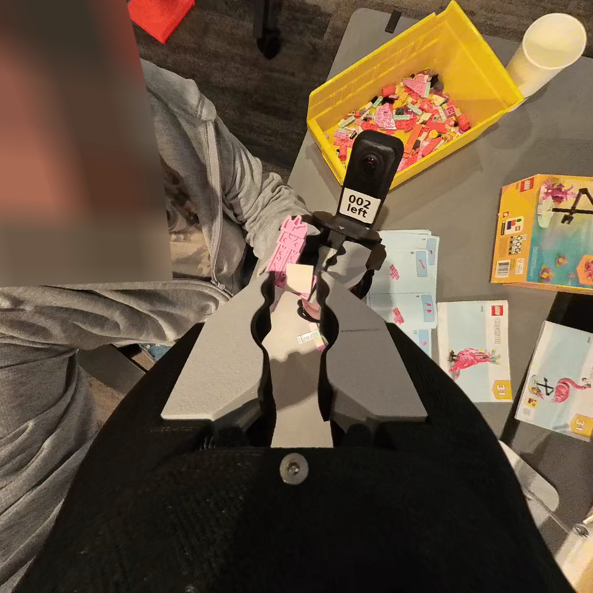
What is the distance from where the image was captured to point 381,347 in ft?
0.276

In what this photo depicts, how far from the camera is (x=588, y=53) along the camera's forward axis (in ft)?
3.799

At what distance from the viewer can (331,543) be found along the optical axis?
0.135 feet

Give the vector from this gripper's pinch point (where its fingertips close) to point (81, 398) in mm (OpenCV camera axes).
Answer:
(-267, 140, 156)

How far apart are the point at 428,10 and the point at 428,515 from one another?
6.530 feet

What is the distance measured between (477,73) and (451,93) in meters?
0.064

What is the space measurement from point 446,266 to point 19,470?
66.2 centimetres

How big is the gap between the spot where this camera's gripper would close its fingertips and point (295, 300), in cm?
38.2

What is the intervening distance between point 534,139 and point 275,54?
1.391 m

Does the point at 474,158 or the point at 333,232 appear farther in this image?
the point at 474,158

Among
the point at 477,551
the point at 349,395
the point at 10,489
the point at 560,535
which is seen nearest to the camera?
the point at 477,551

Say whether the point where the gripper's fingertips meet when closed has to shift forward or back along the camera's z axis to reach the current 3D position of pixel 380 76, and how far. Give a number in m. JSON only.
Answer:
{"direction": "forward", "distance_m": 0.328}

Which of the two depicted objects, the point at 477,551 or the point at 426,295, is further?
the point at 426,295

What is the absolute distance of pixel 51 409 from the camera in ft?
0.884

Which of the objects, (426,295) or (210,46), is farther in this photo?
(210,46)

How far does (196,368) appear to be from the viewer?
0.252 ft

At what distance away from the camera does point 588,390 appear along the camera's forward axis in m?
0.463

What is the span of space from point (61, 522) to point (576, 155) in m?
0.795

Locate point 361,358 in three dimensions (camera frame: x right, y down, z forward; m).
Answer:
(0.021, 0.020, 0.080)

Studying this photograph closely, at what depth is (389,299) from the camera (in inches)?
19.44

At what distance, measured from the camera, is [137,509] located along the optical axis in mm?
45

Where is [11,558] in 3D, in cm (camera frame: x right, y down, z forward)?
(-22.9, 21.1, 20.0)

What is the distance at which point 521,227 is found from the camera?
0.444m

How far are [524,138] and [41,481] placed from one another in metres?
0.894

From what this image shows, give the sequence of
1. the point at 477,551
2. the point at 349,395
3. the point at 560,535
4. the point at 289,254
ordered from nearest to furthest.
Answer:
the point at 477,551 < the point at 349,395 < the point at 289,254 < the point at 560,535

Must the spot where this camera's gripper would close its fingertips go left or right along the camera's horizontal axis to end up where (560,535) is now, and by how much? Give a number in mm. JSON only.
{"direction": "right", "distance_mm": 489}

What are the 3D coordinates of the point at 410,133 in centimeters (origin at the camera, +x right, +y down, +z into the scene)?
(23.6, -33.7, 51.5)
